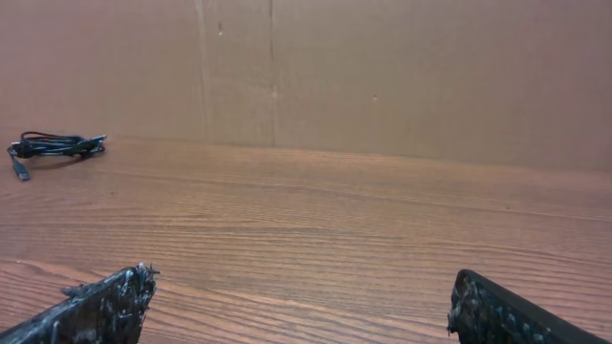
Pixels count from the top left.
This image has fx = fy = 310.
Estimate the distance between the camera and pixel (87,15). (in inches) 23.7 inches
Estimate the distance between the camera and pixel (443,138). (in inches) 22.5 inches
Estimate the distance between the camera and pixel (14,235). (in inches) 15.3 inches
